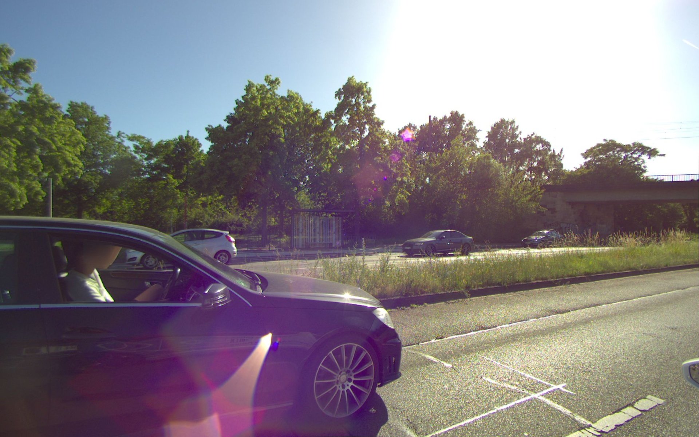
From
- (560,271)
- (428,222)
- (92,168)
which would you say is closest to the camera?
(560,271)

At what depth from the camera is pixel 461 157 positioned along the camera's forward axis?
123 ft

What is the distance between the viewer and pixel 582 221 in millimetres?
44391

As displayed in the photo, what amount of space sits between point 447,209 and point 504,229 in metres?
7.22

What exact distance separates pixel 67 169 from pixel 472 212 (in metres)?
33.2

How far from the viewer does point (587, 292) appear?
7790 millimetres

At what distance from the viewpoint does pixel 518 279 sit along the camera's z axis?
8589mm

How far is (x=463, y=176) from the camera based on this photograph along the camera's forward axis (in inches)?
1415

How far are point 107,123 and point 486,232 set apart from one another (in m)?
48.5

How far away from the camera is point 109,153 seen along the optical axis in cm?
4369

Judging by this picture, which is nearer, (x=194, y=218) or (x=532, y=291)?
(x=532, y=291)

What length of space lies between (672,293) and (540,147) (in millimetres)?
54292

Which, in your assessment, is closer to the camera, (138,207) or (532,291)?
(532,291)

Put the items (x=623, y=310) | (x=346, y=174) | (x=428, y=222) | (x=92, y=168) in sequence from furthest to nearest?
(x=92, y=168), (x=428, y=222), (x=346, y=174), (x=623, y=310)

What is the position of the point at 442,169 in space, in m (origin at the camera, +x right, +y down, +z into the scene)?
(8.95, -4.92, 35.51)

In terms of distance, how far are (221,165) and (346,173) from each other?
30.2 feet

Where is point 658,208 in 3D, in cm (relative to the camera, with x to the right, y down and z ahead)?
(4770, -184, 5581)

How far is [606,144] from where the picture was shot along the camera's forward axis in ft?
206

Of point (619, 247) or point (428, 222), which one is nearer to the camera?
point (619, 247)

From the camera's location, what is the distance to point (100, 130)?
1670 inches

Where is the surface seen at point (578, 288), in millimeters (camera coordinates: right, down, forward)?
(5338, 1521, 8463)

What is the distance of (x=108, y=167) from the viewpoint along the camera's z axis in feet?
143

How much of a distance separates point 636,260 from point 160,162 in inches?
1963
